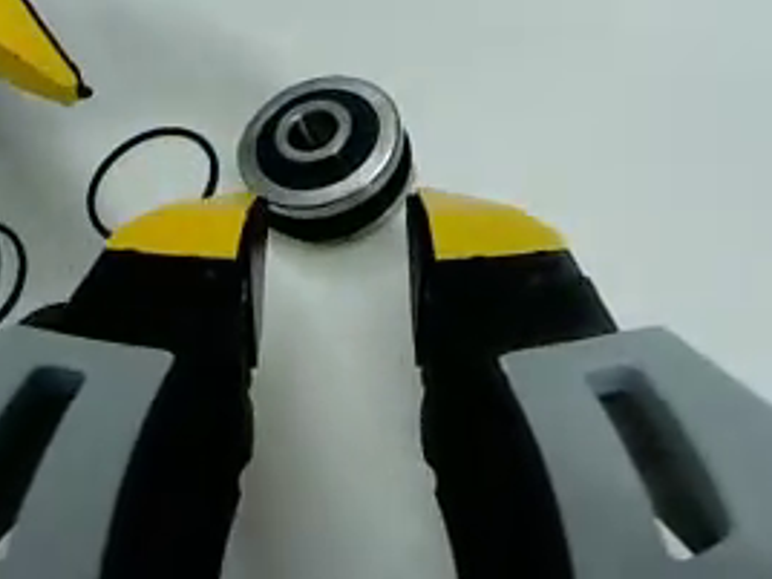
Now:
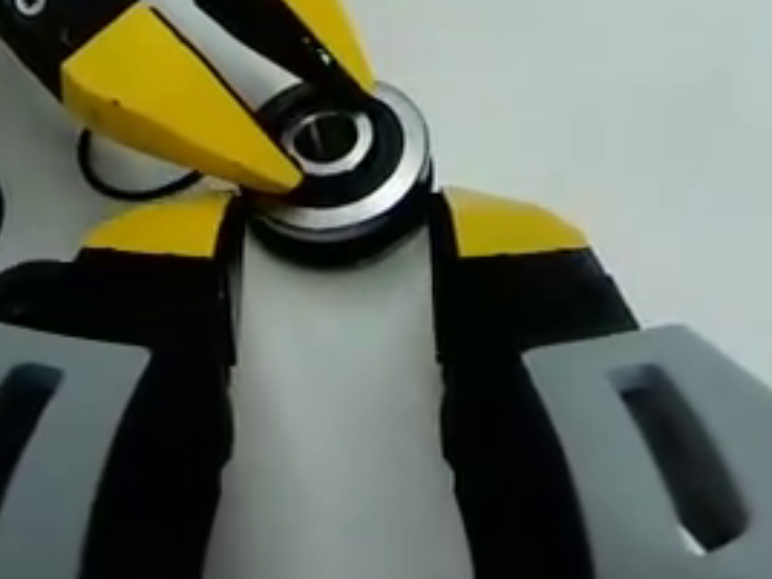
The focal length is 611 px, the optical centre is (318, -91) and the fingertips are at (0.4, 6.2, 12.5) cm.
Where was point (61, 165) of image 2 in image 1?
[73, 216]
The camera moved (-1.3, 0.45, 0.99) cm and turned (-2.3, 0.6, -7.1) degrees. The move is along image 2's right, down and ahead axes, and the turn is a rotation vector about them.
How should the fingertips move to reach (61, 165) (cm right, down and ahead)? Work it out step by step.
In image 1: (73, 216)
Lens distortion: too large to triangulate
Estimated depth ≈ 14.8 cm
Right of the camera ≈ -7.1 cm
Down from the camera ≈ 7.1 cm
From the fingertips = (right, down, depth) - fingertips = (-7.1, 7.1, 14.8) - (0.4, 6.2, 12.5) = (-7.5, 0.9, 2.3) cm
Between the fingers? no
